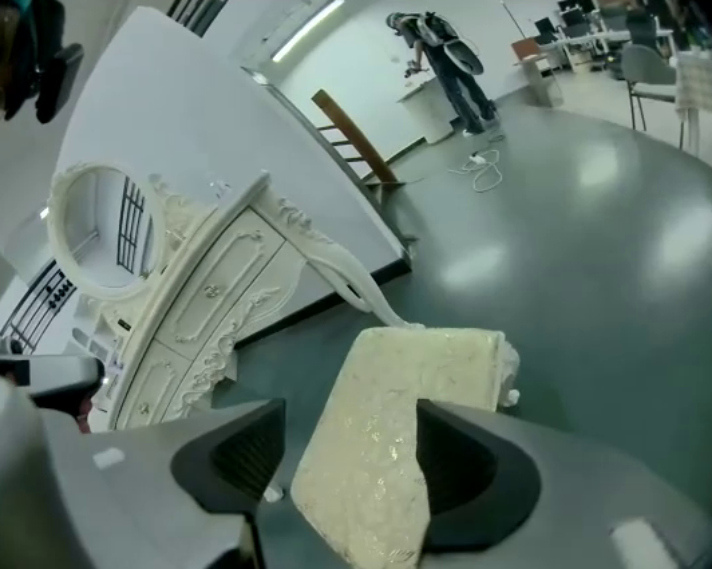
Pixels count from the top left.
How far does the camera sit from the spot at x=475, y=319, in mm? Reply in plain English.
From the lens, the spot at x=475, y=319 is about 682 millimeters away.

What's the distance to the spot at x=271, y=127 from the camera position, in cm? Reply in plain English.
The estimated depth of the spot at x=271, y=127 from the camera is 65 centimeters.

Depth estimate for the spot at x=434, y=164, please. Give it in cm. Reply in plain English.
Seen from the camera, the spot at x=434, y=164 lies at a depth of 193 centimeters.

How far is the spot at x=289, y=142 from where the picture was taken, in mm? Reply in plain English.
The spot at x=289, y=142 has a depth from the camera of 698 millimeters.

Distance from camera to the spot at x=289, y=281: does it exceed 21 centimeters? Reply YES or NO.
YES.

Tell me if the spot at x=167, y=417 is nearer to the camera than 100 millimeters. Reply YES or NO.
NO.

